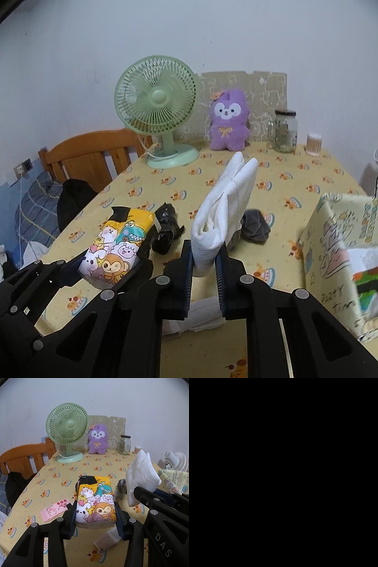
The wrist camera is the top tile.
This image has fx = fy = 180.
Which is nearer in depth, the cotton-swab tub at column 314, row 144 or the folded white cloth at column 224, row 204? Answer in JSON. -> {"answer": "folded white cloth"}
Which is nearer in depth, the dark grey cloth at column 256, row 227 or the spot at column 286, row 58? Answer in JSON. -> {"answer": "dark grey cloth at column 256, row 227"}
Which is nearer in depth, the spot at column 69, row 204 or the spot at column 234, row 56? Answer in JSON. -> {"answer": "spot at column 234, row 56"}
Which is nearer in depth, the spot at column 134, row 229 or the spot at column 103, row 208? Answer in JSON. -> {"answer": "spot at column 134, row 229"}
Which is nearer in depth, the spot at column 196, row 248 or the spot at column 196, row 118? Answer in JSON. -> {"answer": "spot at column 196, row 248"}
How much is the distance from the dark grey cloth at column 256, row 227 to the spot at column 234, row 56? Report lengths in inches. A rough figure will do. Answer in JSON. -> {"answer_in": 24}
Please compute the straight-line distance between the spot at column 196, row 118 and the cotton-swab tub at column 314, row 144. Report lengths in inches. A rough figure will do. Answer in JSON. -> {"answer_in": 17}
